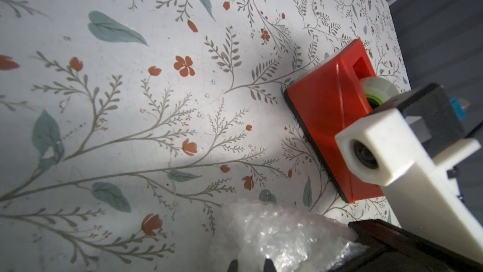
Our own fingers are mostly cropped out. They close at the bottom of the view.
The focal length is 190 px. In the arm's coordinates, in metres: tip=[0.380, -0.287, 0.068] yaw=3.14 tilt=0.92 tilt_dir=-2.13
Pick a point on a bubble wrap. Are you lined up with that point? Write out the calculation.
Bubble wrap: at (285, 235)
Spot straight below the gripper: (250, 269)
Error right in the picture ≈ 0.019 m
Error up in the picture ≈ 0.014 m
Picture right, in the arm's axes = (cos(yaw), sin(yaw)) = (cos(3.14), sin(3.14)) = (-1.000, 0.002)
Picture up, in the arm's axes = (-sin(yaw), cos(yaw)) = (-0.002, -1.000)
Move = error right * picture right + error up * picture up = 0.019 * (-1.000, 0.002) + 0.014 * (-0.002, -1.000) = (-0.019, -0.014) m
Target = tip + move = (0.380, -0.287) + (-0.019, -0.014) = (0.361, -0.301) m
Distance to move = sqrt((-0.019)^2 + (-0.014)^2) = 0.024 m
Lined up (within 0.02 m)? 0.024 >= 0.02, so no
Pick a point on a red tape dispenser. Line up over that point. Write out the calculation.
Red tape dispenser: at (329, 123)
Spot straight below the gripper: (250, 269)
Error right in the picture ≈ 0.106 m
Error up in the picture ≈ 0.107 m
Picture right, in the arm's axes = (cos(yaw), sin(yaw)) = (cos(3.14), sin(3.14)) = (-1.000, 0.002)
Picture up, in the arm's axes = (-sin(yaw), cos(yaw)) = (-0.002, -1.000)
Move = error right * picture right + error up * picture up = 0.106 * (-1.000, 0.002) + 0.107 * (-0.002, -1.000) = (-0.106, -0.107) m
Target = tip + move = (0.380, -0.287) + (-0.106, -0.107) = (0.274, -0.394) m
Distance to move = sqrt((-0.106)^2 + (-0.107)^2) = 0.151 m
Lined up already (within 0.02 m)? 0.151 >= 0.02, so no
